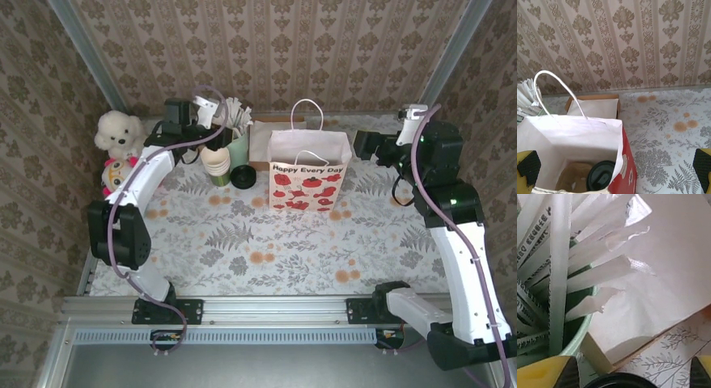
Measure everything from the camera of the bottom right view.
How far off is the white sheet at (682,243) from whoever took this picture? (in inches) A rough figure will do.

14 in

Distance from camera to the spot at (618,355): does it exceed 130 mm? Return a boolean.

True

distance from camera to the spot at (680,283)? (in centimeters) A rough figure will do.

32 cm

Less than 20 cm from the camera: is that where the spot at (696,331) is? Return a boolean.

False

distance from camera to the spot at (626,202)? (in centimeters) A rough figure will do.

16 cm

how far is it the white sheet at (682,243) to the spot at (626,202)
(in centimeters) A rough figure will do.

20 cm

